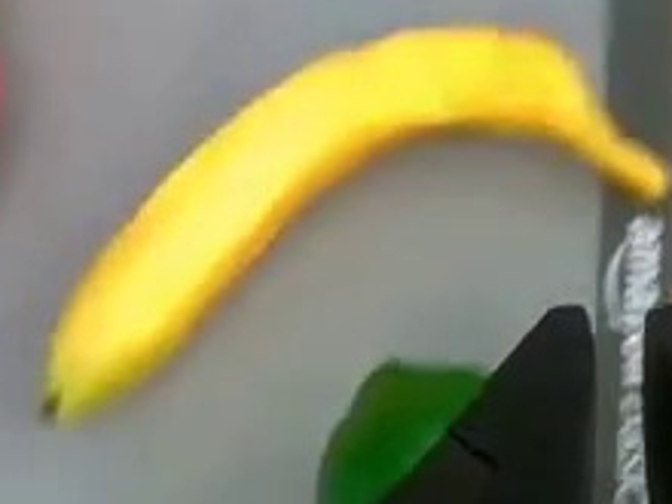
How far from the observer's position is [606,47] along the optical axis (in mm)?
316

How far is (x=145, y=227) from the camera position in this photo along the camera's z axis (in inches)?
11.38

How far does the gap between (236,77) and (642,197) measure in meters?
0.135

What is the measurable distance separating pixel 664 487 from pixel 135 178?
256 mm

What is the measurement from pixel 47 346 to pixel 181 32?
0.106 meters

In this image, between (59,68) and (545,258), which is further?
(59,68)

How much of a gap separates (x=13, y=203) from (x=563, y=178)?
16.9 centimetres

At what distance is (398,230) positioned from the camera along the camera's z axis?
311mm

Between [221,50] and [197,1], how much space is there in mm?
20

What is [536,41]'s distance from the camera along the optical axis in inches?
11.60

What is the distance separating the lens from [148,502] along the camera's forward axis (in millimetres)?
302

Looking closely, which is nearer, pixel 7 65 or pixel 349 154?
pixel 349 154

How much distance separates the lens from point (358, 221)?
1.027 feet

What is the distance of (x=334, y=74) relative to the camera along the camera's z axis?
11.43 inches

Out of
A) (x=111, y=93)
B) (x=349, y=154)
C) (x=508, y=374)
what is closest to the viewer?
(x=508, y=374)

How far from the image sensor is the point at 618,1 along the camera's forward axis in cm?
31.9

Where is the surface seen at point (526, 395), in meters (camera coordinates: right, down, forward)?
(0.016, 0.012, 0.081)

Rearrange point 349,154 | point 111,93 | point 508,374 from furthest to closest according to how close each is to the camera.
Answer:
point 111,93 → point 349,154 → point 508,374

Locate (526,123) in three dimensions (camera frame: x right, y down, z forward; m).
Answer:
(0.057, -0.038, 0.291)

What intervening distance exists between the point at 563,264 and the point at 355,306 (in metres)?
0.064

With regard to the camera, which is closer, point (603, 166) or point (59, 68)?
point (603, 166)

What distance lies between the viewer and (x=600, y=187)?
1.002ft

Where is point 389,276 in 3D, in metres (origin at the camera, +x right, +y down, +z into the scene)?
(0.017, 0.007, 0.308)
